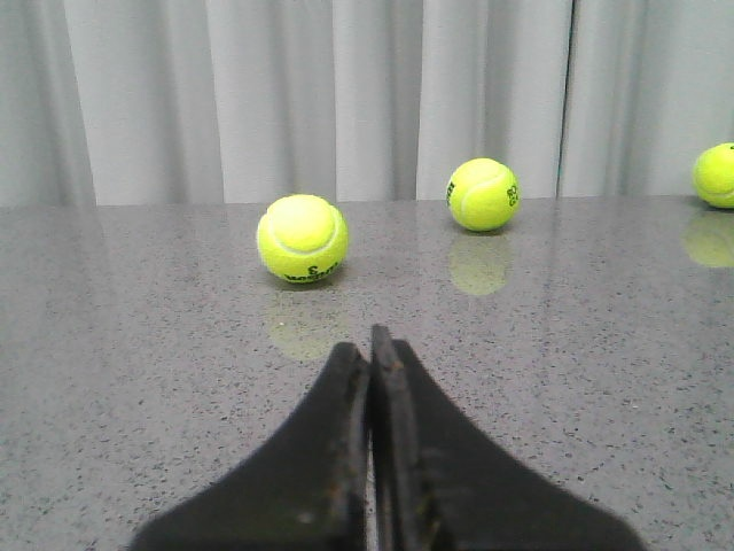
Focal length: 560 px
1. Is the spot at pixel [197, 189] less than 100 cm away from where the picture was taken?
Yes
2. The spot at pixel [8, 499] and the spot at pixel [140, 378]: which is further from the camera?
The spot at pixel [140, 378]
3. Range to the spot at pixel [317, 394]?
Approx. 9.6 cm
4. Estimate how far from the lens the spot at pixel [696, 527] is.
Approx. 20.7 cm
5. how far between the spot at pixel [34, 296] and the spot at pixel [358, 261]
Approx. 26.5 cm
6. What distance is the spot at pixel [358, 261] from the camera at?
Approx. 49.5 cm
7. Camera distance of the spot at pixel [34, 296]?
Approx. 45.8 cm
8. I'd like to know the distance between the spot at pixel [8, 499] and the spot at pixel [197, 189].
Approx. 50.0 cm
